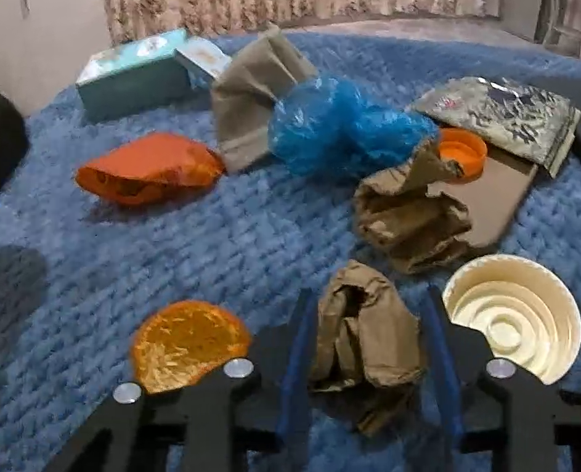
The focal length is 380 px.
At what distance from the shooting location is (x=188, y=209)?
0.221 m

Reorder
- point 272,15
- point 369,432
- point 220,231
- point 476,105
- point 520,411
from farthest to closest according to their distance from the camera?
1. point 272,15
2. point 476,105
3. point 220,231
4. point 369,432
5. point 520,411

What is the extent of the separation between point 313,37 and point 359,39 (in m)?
0.053

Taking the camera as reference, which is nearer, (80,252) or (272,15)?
(80,252)

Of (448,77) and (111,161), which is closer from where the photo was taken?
(111,161)

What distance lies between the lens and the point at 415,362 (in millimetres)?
105

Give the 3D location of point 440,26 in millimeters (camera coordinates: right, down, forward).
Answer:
(975, -1428, 2154)

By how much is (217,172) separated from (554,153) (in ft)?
0.718

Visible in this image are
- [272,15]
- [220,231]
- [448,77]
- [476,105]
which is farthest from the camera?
[272,15]

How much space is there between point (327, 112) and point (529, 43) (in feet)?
8.764

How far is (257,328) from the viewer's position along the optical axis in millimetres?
159

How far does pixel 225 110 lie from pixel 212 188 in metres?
0.050

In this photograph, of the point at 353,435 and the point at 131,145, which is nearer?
the point at 353,435

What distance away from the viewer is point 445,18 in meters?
2.307

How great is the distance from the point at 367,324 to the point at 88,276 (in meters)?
0.159

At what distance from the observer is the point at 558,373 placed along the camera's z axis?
108 millimetres

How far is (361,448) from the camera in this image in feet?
0.391

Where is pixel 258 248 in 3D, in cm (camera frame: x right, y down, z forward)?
(-1.6, 0.6, 19.3)

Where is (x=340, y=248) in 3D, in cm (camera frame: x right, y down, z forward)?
(2.4, 0.6, 18.5)

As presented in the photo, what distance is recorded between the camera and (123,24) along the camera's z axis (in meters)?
1.866

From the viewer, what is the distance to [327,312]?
0.121m

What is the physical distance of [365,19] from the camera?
227.0cm

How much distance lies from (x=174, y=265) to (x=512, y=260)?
0.529 ft
